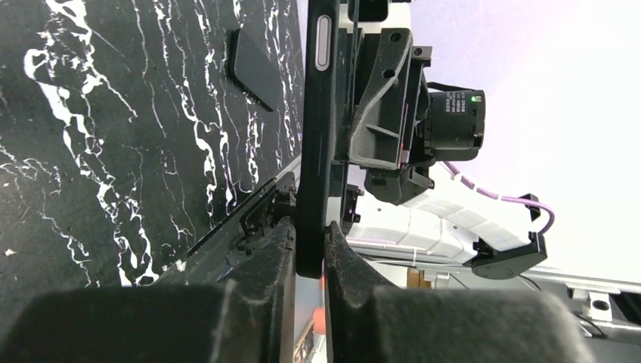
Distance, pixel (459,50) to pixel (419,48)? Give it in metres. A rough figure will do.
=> 0.46
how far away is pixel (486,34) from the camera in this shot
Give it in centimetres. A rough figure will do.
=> 60
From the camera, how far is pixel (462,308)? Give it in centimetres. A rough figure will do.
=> 3
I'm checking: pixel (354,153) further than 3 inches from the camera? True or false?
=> True.
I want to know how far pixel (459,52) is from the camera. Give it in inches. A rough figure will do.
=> 25
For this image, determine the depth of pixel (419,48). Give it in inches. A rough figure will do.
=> 10
